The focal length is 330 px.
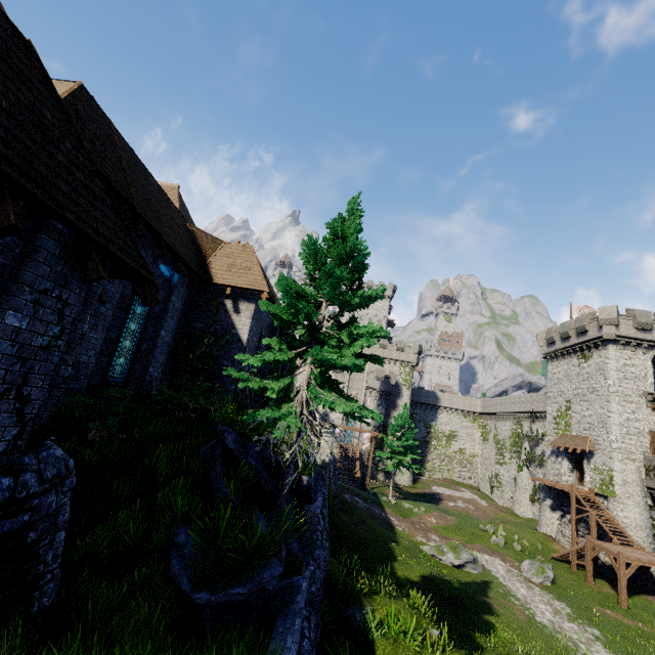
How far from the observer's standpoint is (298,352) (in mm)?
10812

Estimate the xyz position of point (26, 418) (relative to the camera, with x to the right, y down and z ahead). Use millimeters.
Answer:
(-4332, 1302, 4707)

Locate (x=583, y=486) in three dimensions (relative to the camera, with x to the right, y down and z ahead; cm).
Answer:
(2608, 1619, 3331)

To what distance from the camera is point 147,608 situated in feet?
18.8

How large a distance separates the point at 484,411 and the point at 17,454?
219 ft

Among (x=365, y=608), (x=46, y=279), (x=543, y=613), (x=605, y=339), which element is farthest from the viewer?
(x=605, y=339)

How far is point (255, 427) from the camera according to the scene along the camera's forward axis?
958 centimetres

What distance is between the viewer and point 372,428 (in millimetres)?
51969

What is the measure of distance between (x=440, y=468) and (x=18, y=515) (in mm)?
65239

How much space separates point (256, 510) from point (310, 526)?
3219mm

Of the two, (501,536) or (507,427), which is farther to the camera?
(507,427)

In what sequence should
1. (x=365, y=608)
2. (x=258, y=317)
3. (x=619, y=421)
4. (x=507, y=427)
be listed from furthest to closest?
(x=507, y=427) → (x=619, y=421) → (x=258, y=317) → (x=365, y=608)

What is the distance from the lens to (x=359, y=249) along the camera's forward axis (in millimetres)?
9969

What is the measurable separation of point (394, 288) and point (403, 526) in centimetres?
5070

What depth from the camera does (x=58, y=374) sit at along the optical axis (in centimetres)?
536

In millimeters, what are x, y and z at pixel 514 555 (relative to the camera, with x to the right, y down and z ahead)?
(16281, 19849, 28547)

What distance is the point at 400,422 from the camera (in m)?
40.3

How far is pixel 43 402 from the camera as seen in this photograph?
5.16 meters

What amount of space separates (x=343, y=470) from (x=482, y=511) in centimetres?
1926

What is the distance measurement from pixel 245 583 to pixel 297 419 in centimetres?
365

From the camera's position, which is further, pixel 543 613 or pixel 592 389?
pixel 592 389

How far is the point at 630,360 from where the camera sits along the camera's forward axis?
1204 inches

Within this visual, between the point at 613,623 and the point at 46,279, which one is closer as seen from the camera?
the point at 46,279
